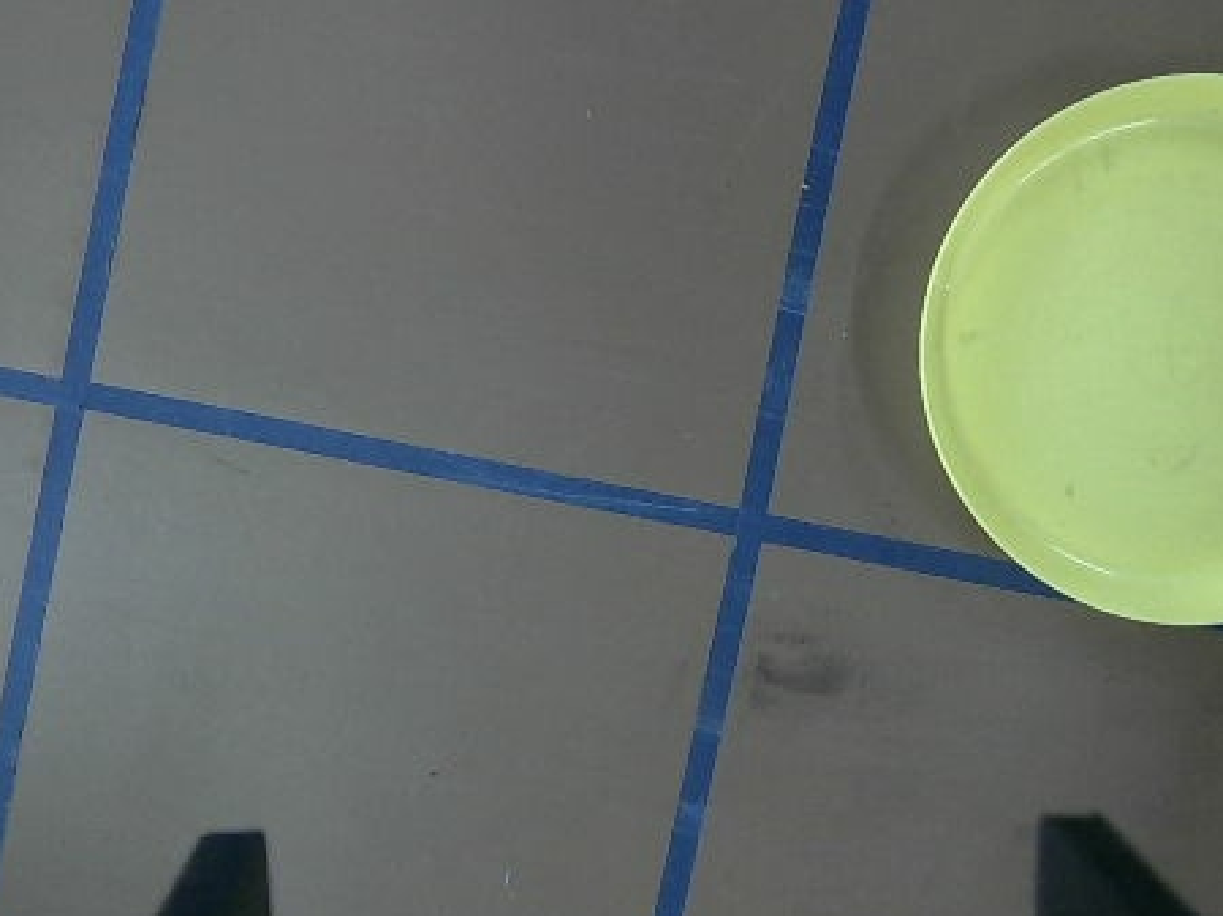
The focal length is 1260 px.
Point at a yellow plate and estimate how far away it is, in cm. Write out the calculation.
Pixel: (1170, 343)
Edges: (1165, 77), (1165, 621)
Span in pixels = 621 − 77 = 544 px
True span ≈ 18.5 cm
Depth = focal length × true span / span in pixels = 1260 × 18.5 / 544 = 42.8 cm
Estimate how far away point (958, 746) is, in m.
0.445
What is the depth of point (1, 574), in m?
0.447
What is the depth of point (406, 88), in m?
0.438
